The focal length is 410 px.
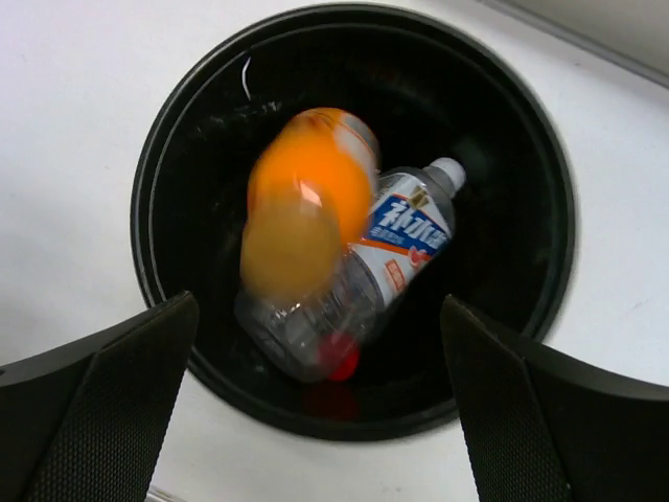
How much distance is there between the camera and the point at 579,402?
0.064 metres

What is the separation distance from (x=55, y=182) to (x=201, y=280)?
34.3cm

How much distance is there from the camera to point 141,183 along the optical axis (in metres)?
0.211

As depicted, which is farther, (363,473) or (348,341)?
(363,473)

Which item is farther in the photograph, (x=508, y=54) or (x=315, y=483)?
(x=508, y=54)

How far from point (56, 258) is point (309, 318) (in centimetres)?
38.0

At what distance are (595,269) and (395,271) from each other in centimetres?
35.4

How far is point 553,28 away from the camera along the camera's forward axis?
1.710 feet

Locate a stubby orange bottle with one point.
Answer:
[303,199]

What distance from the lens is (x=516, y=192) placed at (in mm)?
253

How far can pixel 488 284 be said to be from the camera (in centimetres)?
27.2

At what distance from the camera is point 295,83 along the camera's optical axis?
0.269 m

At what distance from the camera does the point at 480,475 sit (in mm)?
109

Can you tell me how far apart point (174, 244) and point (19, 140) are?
39.6cm

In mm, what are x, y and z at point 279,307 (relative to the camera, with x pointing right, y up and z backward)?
(-32, -29, -236)

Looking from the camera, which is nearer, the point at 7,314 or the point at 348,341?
the point at 348,341

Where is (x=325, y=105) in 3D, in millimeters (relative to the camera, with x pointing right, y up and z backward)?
(-7, 110, -296)

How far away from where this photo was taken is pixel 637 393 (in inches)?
2.47
